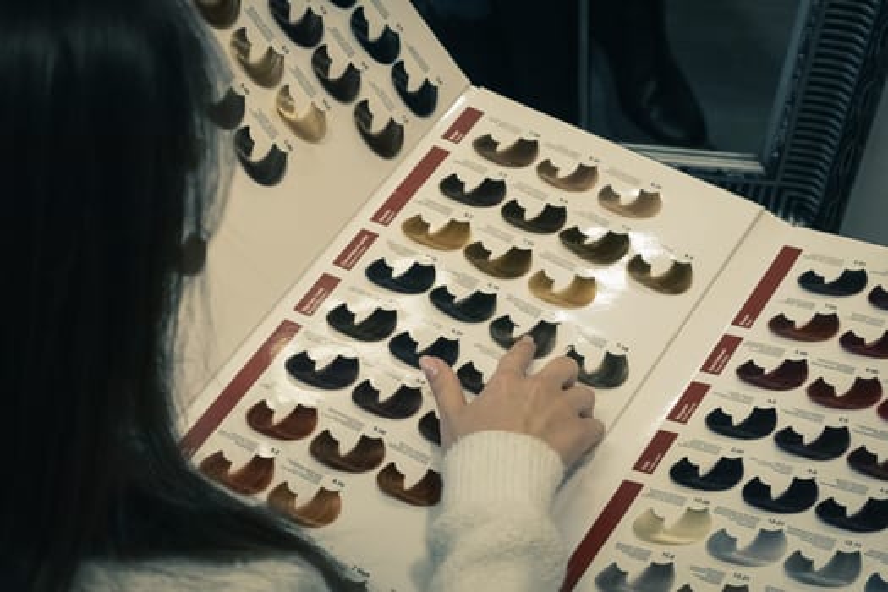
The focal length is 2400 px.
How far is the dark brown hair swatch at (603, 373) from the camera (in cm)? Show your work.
Edge pixels: (566, 355), (627, 361)
Physical size ~ 2.6 cm
Size in the image = sqrt((627 - 566)**2 + (361 - 355)**2) = 61 px
Depth = focal length * physical size / size in the image = 2400 * 2.6 / 61 = 102.3 cm
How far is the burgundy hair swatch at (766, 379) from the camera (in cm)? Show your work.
Edge pixels: (736, 376), (807, 374)
Physical size ~ 3.0 cm
Size in the image = sqrt((807 - 736)**2 + (376 - 374)**2) = 71 px
Depth = focal length * physical size / size in the image = 2400 * 3.0 / 71 = 101.4 cm
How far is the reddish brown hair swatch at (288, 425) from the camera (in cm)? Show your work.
Edge pixels: (245, 417), (316, 425)
Physical size ~ 3.0 cm
Size in the image = sqrt((316 - 245)**2 + (425 - 417)**2) = 71 px
Depth = focal length * physical size / size in the image = 2400 * 3.0 / 71 = 101.4 cm
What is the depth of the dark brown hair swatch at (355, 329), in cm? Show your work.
Edge pixels: (326, 319), (396, 326)
Physical size ~ 3.0 cm
Size in the image = sqrt((396 - 326)**2 + (326 - 319)**2) = 70 px
Depth = focal length * physical size / size in the image = 2400 * 3.0 / 70 = 102.9 cm
